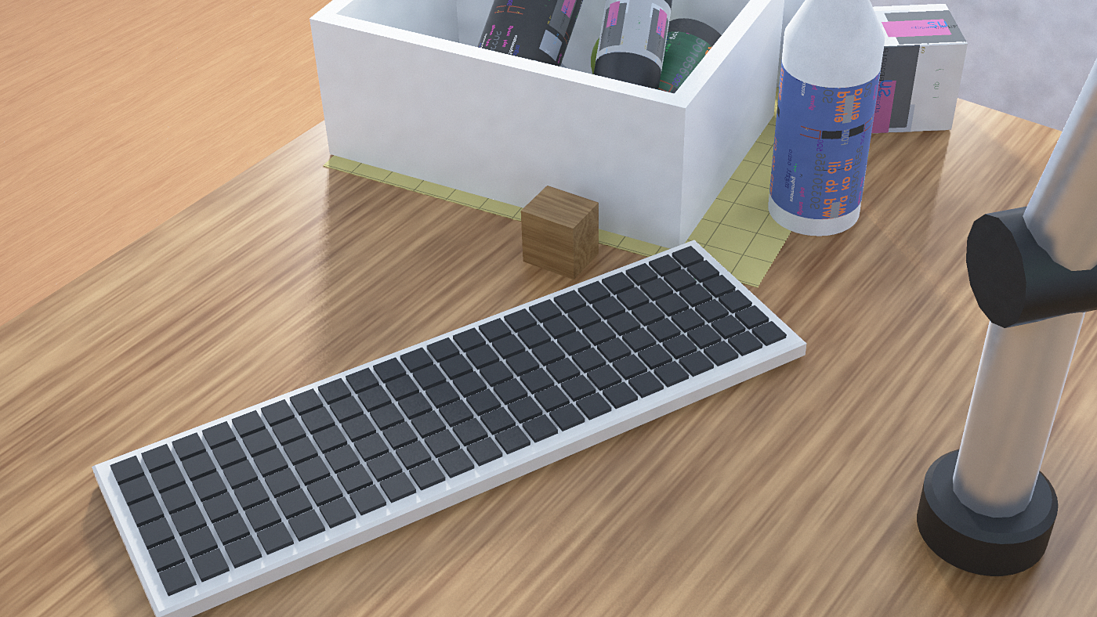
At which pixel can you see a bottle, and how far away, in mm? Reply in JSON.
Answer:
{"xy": [633, 41], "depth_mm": 995}

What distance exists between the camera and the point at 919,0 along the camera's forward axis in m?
1.542

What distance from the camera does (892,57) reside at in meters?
1.078

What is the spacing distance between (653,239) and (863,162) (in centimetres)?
15.7

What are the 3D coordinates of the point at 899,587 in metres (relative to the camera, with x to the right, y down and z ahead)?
(0.194, 0.154, 0.776)

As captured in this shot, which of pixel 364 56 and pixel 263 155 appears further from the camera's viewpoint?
pixel 263 155

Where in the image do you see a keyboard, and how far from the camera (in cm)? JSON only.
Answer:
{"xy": [432, 426], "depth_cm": 85.6}

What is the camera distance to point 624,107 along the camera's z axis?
3.142 feet

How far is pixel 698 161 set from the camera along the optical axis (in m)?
0.994

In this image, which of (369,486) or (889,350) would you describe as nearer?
(369,486)

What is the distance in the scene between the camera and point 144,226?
2421mm

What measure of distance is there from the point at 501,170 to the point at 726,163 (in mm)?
171

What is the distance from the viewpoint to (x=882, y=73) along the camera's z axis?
1087 mm

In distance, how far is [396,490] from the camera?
0.816 meters

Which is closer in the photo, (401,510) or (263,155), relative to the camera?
(401,510)

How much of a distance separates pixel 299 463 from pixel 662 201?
1.061 feet

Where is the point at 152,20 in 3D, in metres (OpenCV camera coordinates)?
(-0.841, -0.612, 2.988)

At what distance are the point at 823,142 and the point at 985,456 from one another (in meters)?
0.299

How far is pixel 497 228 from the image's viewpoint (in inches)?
40.91
